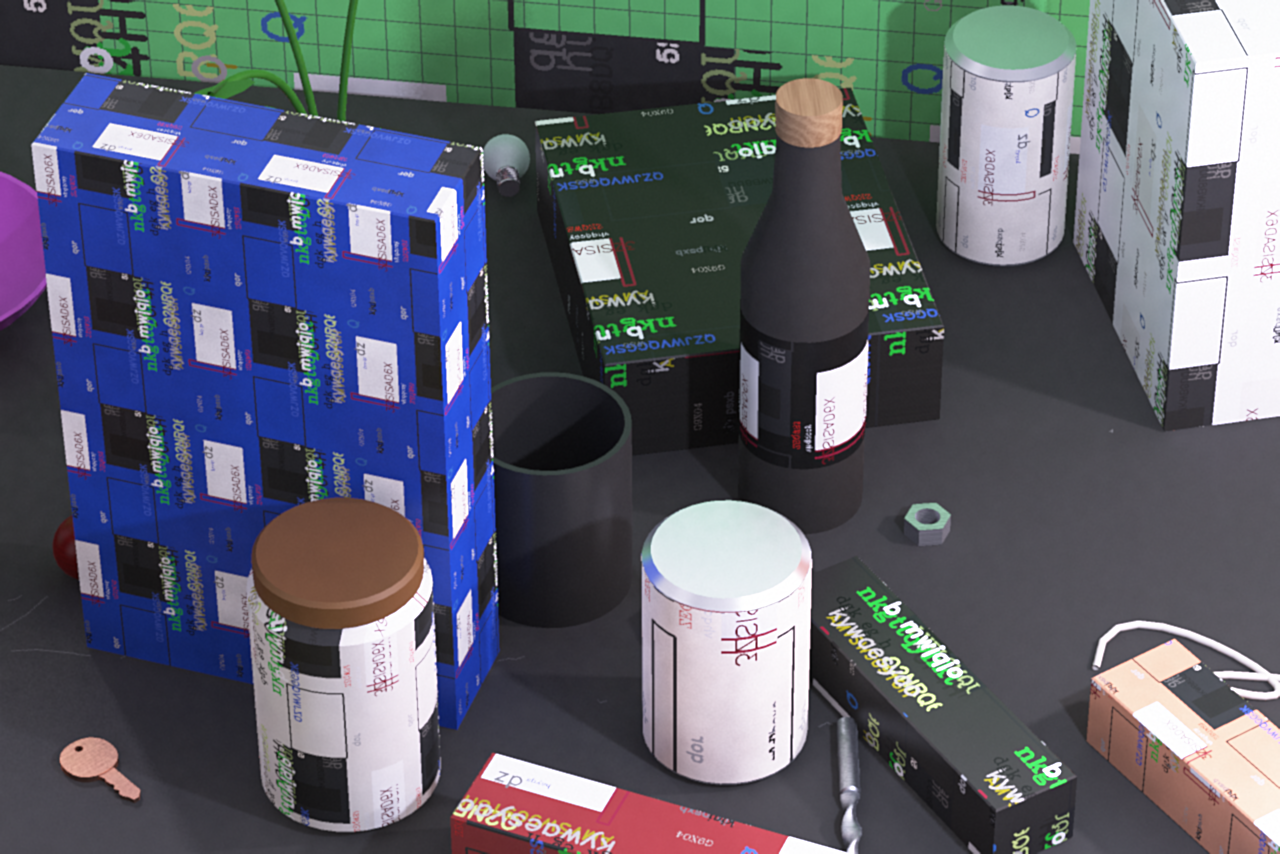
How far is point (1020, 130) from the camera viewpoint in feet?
7.303

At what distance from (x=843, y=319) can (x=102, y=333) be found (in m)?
0.346

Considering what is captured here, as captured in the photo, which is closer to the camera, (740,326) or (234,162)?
(234,162)

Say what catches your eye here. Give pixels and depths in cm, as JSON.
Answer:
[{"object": "key", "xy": [97, 766], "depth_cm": 199.0}, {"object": "bottle", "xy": [804, 326], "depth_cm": 204.1}]

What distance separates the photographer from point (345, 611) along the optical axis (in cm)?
187.8

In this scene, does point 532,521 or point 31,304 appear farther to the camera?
point 31,304

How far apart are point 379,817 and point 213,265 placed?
0.257 m

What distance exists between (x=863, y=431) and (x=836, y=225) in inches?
4.93

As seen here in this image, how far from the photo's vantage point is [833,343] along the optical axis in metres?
2.050

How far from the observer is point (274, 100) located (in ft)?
7.891

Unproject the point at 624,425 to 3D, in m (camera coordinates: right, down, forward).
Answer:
(-0.007, -0.001, 2.046)

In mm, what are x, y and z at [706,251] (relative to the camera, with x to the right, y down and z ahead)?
(33, -87, 2198)

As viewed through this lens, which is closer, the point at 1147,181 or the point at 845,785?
the point at 845,785

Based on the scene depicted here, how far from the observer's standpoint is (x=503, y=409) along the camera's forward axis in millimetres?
2068

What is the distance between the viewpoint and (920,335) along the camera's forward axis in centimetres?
215.1

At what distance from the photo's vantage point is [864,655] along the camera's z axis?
1994 millimetres

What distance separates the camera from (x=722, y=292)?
2171mm

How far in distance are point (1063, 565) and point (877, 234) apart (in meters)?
0.210
